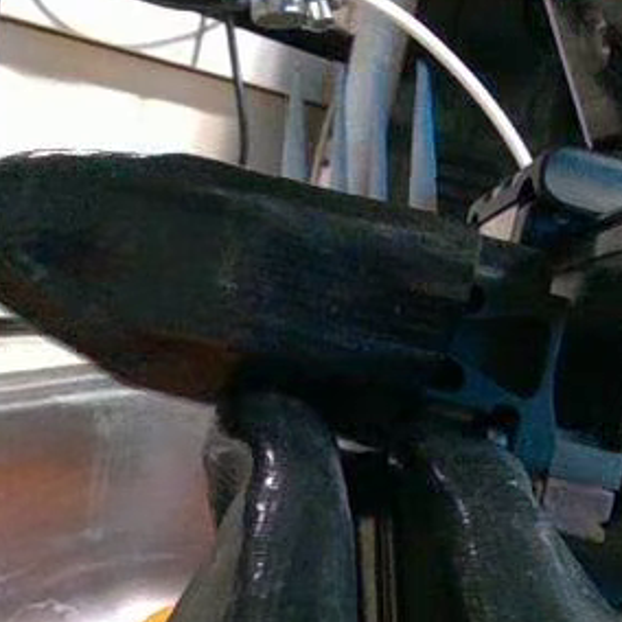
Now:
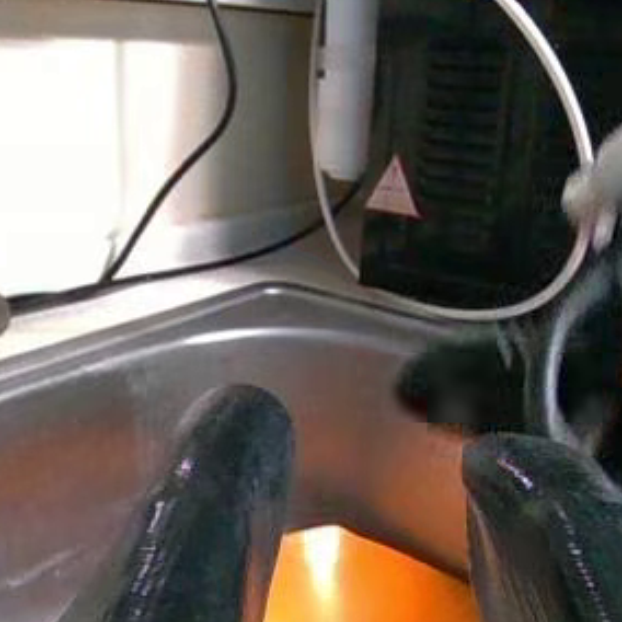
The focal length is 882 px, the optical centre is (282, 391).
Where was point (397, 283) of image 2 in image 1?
hidden
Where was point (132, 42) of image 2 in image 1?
[156, 102]
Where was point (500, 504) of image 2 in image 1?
on the gripper
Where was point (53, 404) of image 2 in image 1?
[19, 427]
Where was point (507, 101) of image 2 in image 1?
hidden
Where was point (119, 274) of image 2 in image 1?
hidden
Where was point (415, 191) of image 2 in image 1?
hidden
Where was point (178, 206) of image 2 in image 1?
hidden
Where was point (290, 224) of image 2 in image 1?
hidden
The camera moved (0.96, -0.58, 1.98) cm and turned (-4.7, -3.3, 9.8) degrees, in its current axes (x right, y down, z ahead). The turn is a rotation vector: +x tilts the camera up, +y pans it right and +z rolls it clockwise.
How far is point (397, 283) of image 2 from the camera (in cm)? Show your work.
In image 1: hidden, so can't triangulate
Depth by eye ≈ 68.3 cm
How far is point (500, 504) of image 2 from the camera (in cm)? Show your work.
In image 1: it moves with the camera, so can't triangulate
Depth by eye ≈ 8.7 cm
